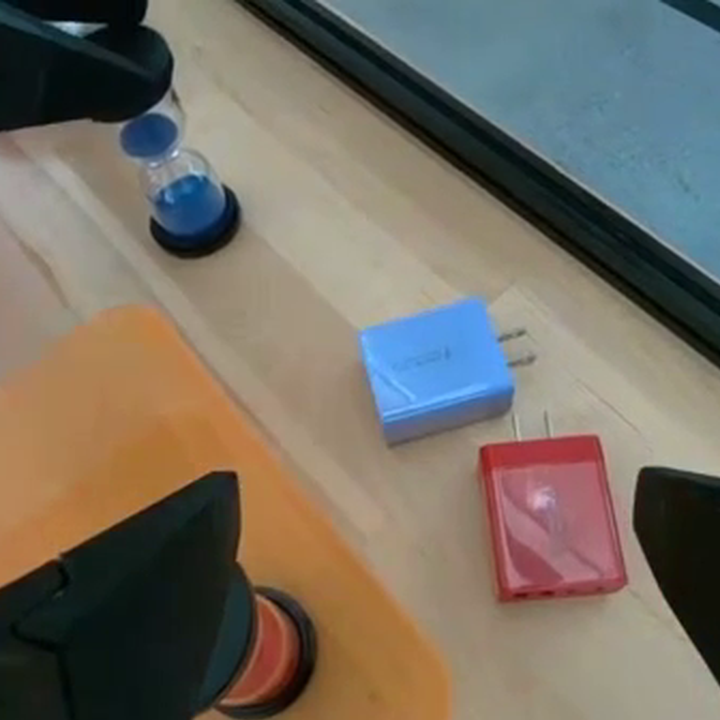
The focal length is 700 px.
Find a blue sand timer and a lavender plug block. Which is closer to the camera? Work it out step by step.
Blue sand timer: at (174, 185), depth ≈ 32.8 cm
Lavender plug block: at (438, 371), depth ≈ 28.0 cm
Comparison: 28.0 < 32.8
Closer to the camera: lavender plug block
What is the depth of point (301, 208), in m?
0.357
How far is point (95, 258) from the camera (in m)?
0.356
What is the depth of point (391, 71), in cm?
37.5
